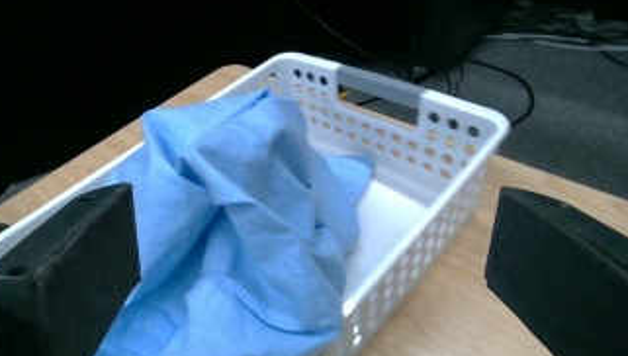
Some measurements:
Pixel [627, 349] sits 6.6 cm from the camera.
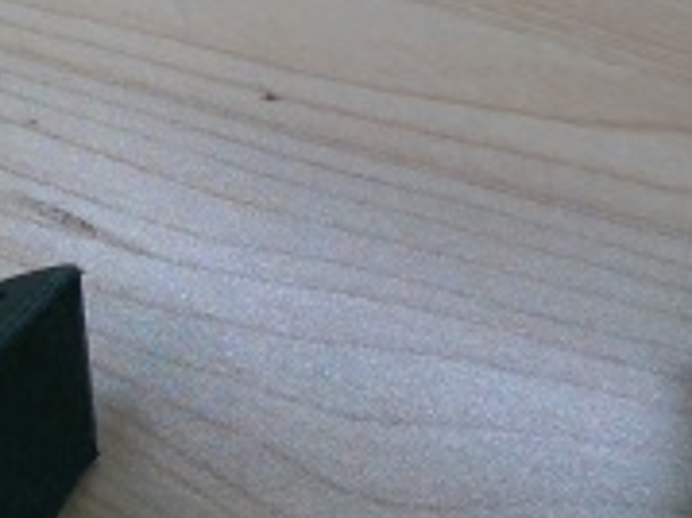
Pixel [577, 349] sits 10.8 cm from the camera.
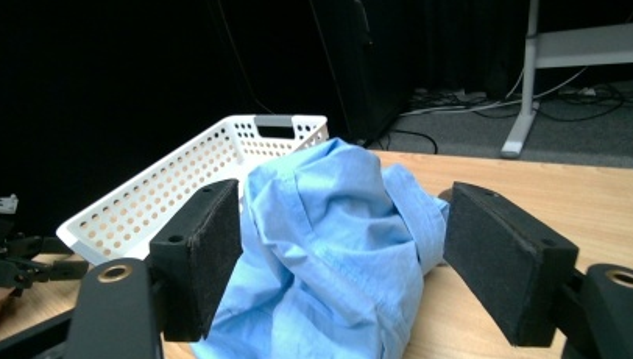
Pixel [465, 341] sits 24.5 cm from the camera.
